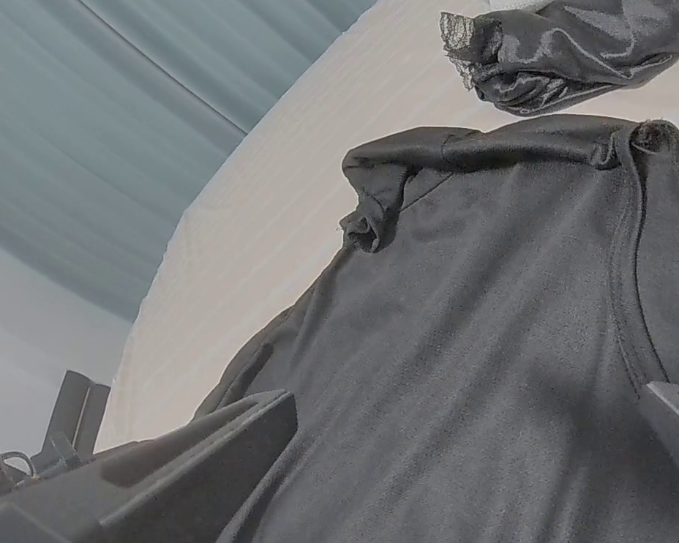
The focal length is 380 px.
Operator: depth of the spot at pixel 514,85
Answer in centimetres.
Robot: The camera sees the spot at pixel 514,85 at a depth of 20.6 cm.
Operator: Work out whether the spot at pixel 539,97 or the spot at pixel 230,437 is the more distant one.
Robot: When the spot at pixel 539,97 and the spot at pixel 230,437 are compared by camera distance, the farther is the spot at pixel 539,97.
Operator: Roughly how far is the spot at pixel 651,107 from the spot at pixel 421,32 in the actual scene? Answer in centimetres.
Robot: The segment joining the spot at pixel 651,107 and the spot at pixel 421,32 has a length of 42.8 cm.
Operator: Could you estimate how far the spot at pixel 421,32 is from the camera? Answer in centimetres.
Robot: In this image, the depth of the spot at pixel 421,32 is roughly 47.3 cm.
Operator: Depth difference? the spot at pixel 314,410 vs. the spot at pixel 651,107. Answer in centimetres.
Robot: The spot at pixel 314,410 sits deeper in the scene than the spot at pixel 651,107, by 11.9 cm.
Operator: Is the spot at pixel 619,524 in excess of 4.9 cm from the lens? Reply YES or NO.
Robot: YES.
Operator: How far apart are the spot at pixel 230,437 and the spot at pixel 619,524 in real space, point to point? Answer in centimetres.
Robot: From the spot at pixel 230,437 to the spot at pixel 619,524 it is 12.3 cm.
